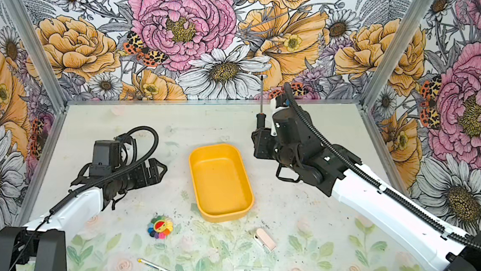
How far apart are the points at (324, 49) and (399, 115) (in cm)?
33.6
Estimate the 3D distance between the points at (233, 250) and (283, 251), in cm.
13.8
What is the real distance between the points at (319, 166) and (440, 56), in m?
0.650
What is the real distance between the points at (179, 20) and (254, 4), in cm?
23.8
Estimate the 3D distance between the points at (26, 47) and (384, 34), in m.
1.171
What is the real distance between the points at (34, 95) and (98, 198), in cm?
64.3
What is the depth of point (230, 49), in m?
1.098
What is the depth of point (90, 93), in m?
1.252
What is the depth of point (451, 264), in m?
0.410
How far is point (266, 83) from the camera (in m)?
1.227
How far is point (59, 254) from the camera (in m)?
0.455
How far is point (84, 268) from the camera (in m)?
0.852
